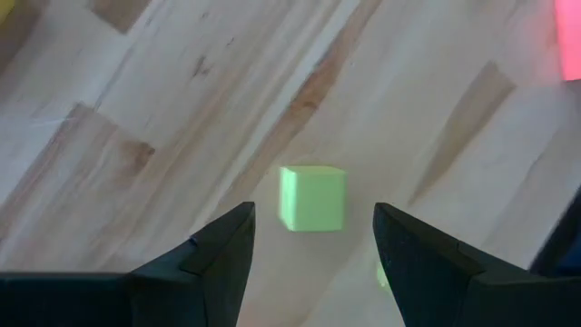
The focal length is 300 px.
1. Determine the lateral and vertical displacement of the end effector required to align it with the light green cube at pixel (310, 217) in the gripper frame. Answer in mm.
Left 1 mm / down 22 mm
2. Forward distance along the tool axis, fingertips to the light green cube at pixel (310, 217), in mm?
38 mm
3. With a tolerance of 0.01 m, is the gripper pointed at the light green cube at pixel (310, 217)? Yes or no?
No
